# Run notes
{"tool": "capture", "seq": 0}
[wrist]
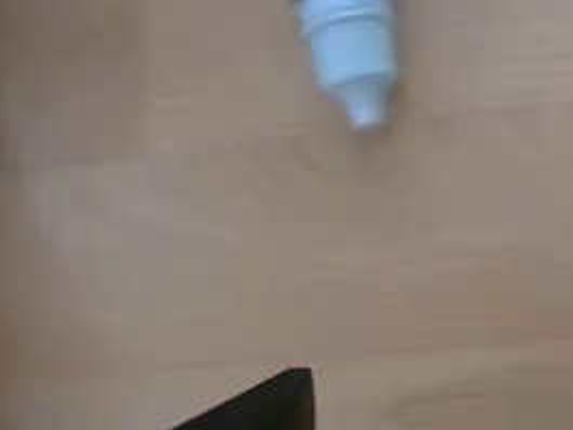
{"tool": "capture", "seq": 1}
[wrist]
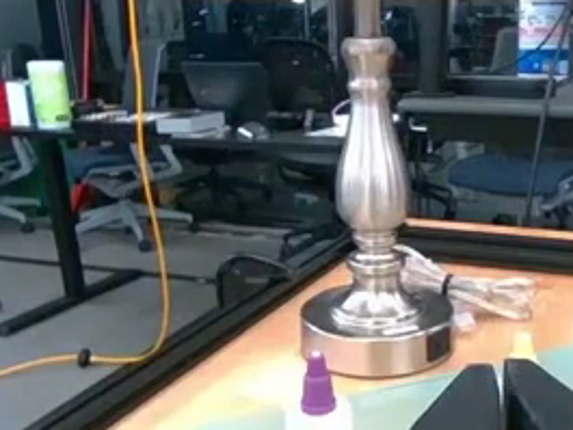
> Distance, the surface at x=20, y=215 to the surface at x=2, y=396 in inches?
68.0 in
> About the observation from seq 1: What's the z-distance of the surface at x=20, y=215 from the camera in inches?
142.4 in
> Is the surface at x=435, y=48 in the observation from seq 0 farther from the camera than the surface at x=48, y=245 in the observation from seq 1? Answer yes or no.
No
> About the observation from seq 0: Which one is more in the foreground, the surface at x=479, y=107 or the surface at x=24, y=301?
The surface at x=479, y=107
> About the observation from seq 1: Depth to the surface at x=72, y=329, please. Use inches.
96.3 in
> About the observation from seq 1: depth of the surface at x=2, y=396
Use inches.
79.7 in
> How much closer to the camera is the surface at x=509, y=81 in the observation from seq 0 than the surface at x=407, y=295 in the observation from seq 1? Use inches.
16.3 in
